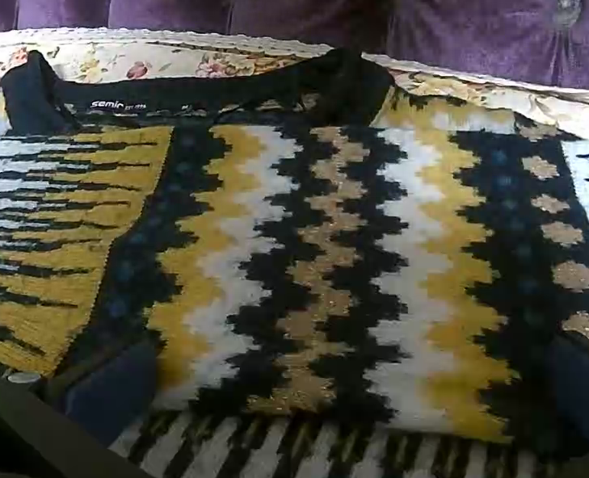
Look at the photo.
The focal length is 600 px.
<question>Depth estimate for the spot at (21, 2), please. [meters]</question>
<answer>Measured from the camera, the spot at (21, 2) is 0.378 m away.</answer>
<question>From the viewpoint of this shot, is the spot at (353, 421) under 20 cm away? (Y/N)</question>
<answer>Y</answer>
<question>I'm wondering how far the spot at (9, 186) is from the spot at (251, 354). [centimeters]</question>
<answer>The distance from the spot at (251, 354) to the spot at (9, 186) is 12.2 cm.</answer>
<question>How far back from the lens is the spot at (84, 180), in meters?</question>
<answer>The spot at (84, 180) has a depth from the camera of 0.199 m.</answer>
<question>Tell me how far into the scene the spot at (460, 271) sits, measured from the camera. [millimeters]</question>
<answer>Measured from the camera, the spot at (460, 271) is 155 mm away.</answer>
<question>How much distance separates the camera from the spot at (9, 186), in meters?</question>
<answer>The camera is separated from the spot at (9, 186) by 0.201 m.</answer>
